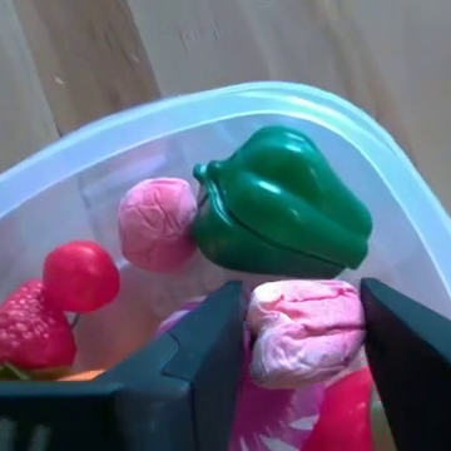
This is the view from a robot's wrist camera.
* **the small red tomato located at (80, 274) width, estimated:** 24 mm
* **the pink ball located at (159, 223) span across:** 24 mm
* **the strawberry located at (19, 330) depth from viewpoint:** 127 mm
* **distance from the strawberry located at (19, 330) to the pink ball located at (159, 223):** 55 mm
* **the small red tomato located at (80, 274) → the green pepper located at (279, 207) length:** 69 mm
